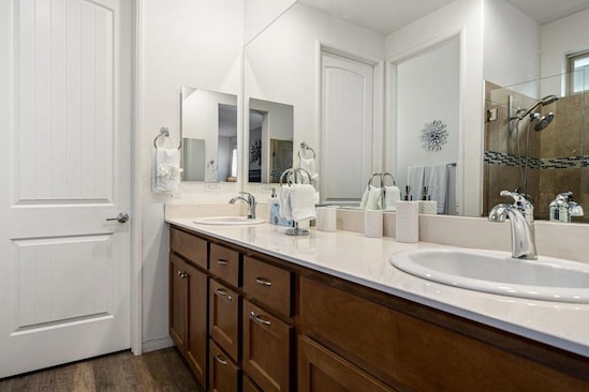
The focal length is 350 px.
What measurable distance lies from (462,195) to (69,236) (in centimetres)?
210

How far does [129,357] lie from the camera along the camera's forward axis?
7.14ft

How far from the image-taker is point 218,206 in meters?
2.48

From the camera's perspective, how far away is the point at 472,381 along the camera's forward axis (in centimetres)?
55

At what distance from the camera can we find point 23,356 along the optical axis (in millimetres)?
1969

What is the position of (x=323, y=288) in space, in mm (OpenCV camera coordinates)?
(75, 237, 898)

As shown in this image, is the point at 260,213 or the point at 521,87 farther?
the point at 260,213

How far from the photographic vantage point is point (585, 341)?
16.5 inches

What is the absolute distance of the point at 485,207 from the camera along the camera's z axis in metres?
1.16

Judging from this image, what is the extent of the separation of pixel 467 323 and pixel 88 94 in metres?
2.32

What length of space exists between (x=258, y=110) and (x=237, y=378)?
1707mm

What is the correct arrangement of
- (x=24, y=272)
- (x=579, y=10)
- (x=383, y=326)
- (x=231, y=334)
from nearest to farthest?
1. (x=383, y=326)
2. (x=579, y=10)
3. (x=231, y=334)
4. (x=24, y=272)

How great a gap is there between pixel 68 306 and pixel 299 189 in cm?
159

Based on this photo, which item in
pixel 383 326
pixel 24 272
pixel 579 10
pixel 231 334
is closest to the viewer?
pixel 383 326

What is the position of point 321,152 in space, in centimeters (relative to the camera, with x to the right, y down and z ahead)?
(15, -23, 190)

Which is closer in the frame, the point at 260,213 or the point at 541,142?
the point at 541,142

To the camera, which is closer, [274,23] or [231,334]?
[231,334]

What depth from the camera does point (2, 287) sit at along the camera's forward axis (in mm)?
1931

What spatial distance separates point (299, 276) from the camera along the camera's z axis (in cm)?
100

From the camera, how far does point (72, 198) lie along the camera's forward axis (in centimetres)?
210

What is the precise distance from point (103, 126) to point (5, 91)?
473mm

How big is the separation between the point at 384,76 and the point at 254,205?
1.19m

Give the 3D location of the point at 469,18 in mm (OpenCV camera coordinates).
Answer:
(608, -616, 1212)
